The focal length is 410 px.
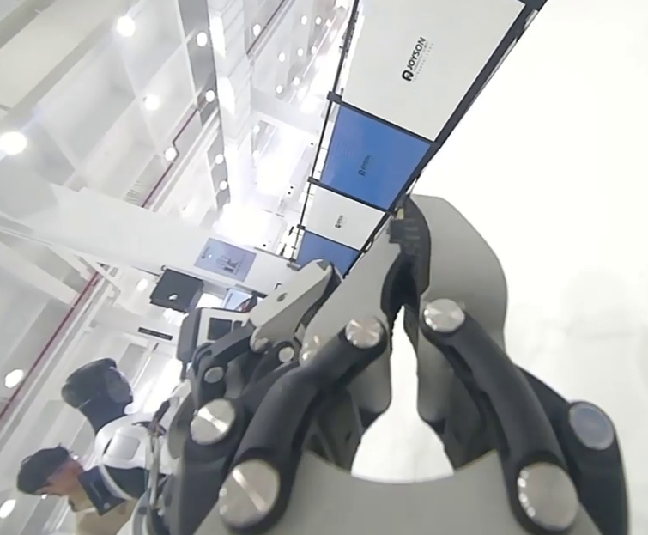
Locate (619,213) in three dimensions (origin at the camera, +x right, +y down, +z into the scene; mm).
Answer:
(149, -27, 166)

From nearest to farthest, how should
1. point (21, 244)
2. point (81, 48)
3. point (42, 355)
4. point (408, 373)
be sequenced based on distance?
1. point (408, 373)
2. point (81, 48)
3. point (21, 244)
4. point (42, 355)

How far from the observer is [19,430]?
232.45 inches

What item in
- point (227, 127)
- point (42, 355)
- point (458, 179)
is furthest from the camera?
point (227, 127)

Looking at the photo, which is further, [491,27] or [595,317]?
[491,27]

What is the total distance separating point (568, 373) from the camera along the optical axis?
0.171 m

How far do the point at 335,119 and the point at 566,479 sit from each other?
334.7 centimetres

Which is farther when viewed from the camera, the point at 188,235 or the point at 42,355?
the point at 42,355

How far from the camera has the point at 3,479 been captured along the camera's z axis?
19.875ft

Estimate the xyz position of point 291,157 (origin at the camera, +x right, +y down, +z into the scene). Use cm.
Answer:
(-46.4, -195.5, 692.0)

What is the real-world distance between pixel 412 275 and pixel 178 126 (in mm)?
7202

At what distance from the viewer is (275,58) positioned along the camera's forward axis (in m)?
6.611

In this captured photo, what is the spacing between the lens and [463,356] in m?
0.078

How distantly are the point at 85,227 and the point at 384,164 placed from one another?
349.8cm

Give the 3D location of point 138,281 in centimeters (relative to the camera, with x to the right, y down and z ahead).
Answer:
(-244.1, 14.0, 608.7)

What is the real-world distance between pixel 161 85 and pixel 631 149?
6566 mm

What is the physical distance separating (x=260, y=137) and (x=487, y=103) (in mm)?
6872

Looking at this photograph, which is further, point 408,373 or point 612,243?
point 408,373

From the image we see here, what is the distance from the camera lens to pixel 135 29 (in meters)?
5.103

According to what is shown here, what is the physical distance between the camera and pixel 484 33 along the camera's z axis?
211.0 cm

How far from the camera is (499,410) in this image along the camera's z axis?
2.66 inches

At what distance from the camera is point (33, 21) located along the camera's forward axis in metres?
4.422

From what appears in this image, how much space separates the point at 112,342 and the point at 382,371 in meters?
6.945
